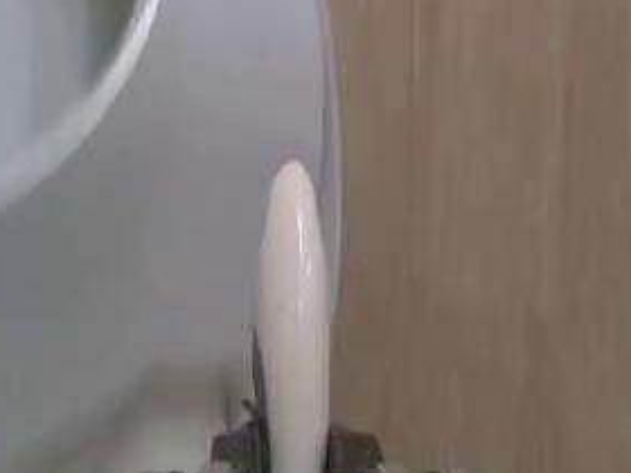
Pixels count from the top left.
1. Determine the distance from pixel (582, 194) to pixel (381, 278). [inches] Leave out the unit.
6.1
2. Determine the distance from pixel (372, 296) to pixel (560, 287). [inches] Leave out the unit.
5.6
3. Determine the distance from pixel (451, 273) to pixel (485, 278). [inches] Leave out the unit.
1.0
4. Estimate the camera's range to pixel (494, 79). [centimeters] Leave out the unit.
52.1
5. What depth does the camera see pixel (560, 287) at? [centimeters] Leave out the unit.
48.5
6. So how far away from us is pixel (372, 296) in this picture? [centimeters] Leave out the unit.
56.8
